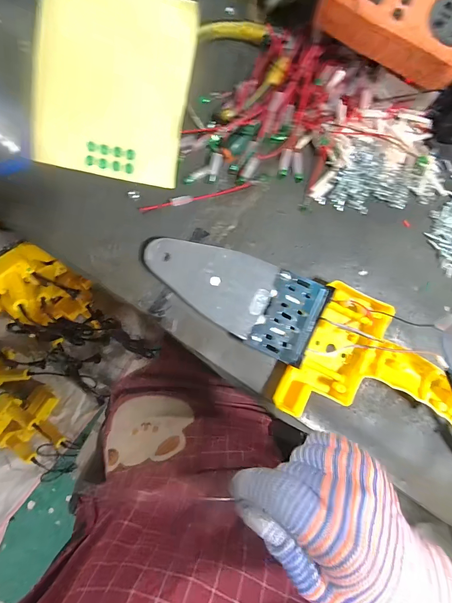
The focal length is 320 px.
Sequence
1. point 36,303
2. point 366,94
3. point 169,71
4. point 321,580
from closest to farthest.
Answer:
point 321,580, point 169,71, point 366,94, point 36,303

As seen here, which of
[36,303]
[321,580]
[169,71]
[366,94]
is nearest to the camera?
[321,580]

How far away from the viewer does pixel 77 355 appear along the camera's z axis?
1.044 m

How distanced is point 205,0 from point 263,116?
0.451 feet

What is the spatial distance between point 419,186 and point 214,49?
236 mm

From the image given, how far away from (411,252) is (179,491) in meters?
0.310

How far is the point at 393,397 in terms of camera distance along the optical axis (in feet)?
1.018

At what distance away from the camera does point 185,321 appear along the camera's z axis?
0.970 ft

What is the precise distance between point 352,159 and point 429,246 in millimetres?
116

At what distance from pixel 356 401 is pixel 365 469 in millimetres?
127

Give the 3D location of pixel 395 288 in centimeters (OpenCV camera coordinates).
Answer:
(16.7, -1.2, 31.2)

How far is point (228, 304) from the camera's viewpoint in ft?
0.921

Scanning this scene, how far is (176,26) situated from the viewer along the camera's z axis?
0.881ft

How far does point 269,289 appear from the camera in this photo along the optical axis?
0.284 m

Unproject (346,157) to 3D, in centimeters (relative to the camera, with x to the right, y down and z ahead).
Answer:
(11.4, -13.6, 30.1)

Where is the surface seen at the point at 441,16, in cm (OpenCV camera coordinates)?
(16.8, -22.2, 24.9)

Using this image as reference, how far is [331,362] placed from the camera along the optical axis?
0.305m

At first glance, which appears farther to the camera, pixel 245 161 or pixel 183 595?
pixel 245 161

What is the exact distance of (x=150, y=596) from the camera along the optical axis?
0.182 meters

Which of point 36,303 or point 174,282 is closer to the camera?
point 174,282

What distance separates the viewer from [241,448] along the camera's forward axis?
13.45 inches

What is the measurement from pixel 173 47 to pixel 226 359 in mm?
277

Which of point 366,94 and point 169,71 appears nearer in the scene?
point 169,71
